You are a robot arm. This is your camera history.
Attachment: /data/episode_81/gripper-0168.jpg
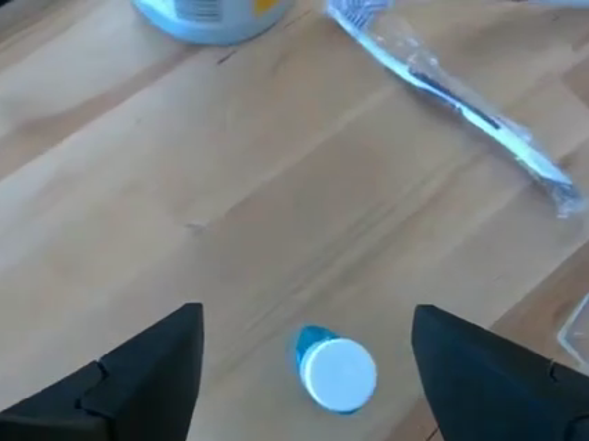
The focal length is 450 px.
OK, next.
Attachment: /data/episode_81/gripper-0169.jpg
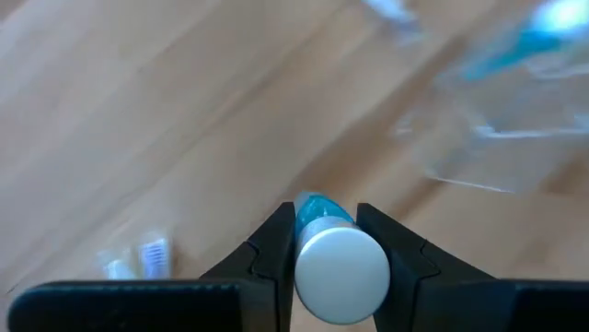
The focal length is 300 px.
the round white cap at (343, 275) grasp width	0.022m.
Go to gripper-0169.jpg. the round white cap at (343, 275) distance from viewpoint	0.068m.
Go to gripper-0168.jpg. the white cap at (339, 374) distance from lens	0.142m.
